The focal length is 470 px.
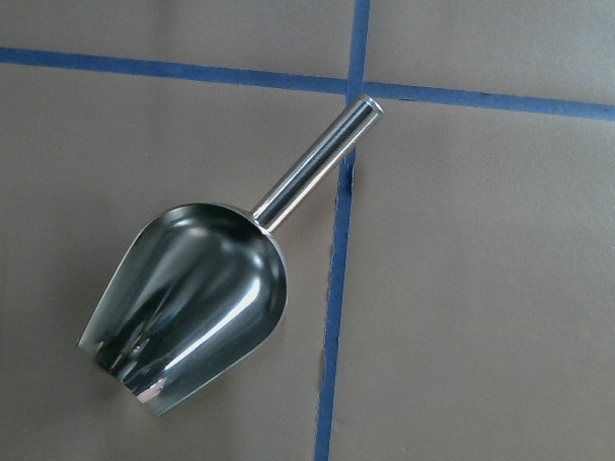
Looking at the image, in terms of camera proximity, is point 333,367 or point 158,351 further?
point 333,367

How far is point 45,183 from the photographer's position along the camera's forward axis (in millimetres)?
308

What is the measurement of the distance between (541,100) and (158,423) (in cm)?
33.9

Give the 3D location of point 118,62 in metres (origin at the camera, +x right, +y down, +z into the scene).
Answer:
(-0.125, -0.111, 0.308)

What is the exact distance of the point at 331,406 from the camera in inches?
12.58

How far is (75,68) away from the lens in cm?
30.7

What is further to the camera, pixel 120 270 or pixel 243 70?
pixel 243 70

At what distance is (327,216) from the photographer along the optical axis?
0.315m

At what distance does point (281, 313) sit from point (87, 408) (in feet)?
0.499

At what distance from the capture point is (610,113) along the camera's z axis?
321mm

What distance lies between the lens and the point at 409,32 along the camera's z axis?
314 mm

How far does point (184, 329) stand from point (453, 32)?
0.262 m

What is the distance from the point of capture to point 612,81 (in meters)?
0.319

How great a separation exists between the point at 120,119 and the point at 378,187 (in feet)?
0.581

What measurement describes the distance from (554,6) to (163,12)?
26.2cm

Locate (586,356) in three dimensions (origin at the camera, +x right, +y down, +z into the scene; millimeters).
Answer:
(194, 87, 325)

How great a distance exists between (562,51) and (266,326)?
0.887ft

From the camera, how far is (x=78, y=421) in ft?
1.030

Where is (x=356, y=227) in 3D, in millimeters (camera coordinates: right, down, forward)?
(33, -2, 316)

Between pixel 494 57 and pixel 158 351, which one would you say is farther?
pixel 494 57

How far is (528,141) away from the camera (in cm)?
31.9
